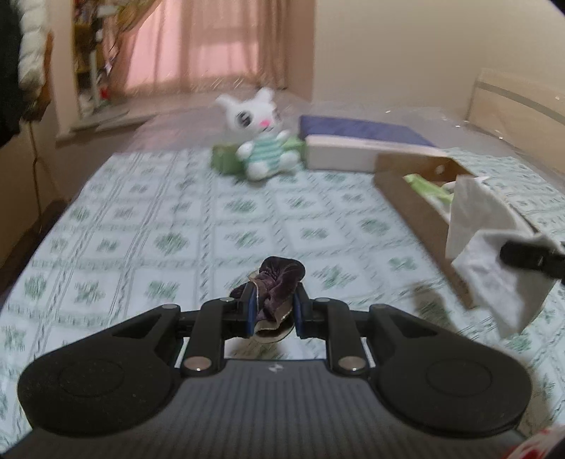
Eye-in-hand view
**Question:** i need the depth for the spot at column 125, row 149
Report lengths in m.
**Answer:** 0.622

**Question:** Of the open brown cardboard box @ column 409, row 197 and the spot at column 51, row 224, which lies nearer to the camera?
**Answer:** open brown cardboard box @ column 409, row 197

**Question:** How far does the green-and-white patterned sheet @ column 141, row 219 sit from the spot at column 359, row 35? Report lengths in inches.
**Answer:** 54.6

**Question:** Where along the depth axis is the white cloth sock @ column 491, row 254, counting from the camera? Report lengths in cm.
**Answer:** 15.7

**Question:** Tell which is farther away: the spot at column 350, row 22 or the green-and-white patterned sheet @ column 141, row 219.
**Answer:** spot at column 350, row 22

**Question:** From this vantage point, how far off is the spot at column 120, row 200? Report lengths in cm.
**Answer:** 41.9

